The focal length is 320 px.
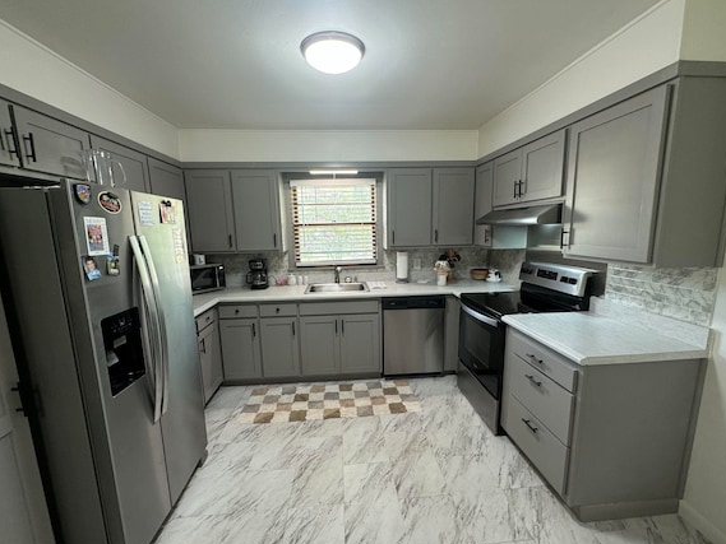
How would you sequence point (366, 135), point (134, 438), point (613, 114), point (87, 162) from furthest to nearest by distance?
point (366, 135), point (87, 162), point (613, 114), point (134, 438)

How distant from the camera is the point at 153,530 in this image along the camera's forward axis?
4.94ft

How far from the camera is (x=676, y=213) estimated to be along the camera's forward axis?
1475 mm

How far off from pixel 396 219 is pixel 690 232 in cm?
230

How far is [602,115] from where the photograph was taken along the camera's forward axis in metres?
1.79

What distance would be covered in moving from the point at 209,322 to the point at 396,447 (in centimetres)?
193

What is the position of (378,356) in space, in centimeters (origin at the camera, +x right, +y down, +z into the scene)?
(16, 87, 320)

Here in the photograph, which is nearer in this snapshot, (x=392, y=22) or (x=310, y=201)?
(x=392, y=22)

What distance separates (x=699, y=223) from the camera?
4.85ft

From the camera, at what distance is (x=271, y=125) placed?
318 cm

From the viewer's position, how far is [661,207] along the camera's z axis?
4.86 ft

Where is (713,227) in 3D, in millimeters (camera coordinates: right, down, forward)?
(1656, -207, 1478)

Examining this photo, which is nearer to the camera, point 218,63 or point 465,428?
point 218,63

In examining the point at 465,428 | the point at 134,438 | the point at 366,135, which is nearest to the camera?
the point at 134,438

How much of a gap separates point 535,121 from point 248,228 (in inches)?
109

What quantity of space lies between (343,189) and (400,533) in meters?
3.17

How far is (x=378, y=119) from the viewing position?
3.08 meters

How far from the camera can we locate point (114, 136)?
7.48ft

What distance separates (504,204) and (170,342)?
9.12 feet

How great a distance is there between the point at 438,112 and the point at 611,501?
305 centimetres

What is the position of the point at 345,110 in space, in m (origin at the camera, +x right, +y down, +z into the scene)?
(-0.15, -1.41, 2.82)

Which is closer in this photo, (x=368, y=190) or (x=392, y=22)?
(x=392, y=22)

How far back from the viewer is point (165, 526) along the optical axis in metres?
1.65
